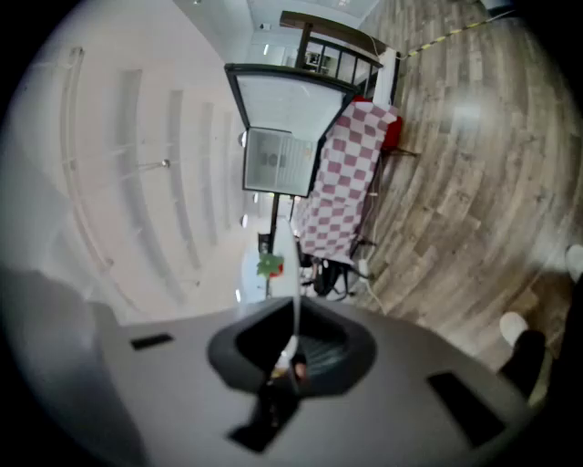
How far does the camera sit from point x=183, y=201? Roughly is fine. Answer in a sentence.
Its depth is about 306 cm.
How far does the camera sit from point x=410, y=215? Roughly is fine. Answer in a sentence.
Its depth is about 85 cm.
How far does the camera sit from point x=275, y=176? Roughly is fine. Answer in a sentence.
Its depth is about 101 cm.
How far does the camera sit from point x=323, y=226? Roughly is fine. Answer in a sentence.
Its depth is about 95 cm.
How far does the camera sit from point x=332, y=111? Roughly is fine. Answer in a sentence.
Its depth is about 44 cm.
